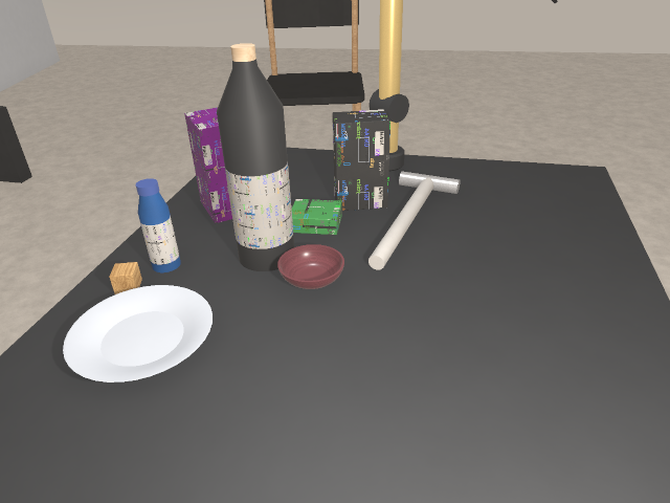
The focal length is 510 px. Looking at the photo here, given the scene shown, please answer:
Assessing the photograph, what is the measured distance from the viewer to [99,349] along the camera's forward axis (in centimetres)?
62.7

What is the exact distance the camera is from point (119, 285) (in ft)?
2.365

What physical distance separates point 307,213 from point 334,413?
15.46 inches

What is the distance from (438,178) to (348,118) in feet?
0.722

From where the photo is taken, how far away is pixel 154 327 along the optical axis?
0.660 m

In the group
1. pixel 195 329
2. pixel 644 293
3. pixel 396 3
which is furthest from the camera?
pixel 396 3

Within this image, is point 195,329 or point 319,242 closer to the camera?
point 195,329

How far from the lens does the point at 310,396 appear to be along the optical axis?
0.564 meters

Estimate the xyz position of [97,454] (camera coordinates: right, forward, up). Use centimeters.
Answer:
(-23.7, 50.7, -20.2)

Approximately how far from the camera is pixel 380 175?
0.889 meters

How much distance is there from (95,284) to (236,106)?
13.48 inches

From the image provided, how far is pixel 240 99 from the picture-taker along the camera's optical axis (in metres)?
0.639

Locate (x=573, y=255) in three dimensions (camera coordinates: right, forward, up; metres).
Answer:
(0.358, 0.784, -0.005)

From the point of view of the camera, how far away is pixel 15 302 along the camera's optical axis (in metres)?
1.754

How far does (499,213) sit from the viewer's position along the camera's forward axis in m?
0.898

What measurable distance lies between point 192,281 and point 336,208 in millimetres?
270

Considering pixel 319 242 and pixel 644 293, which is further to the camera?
pixel 319 242

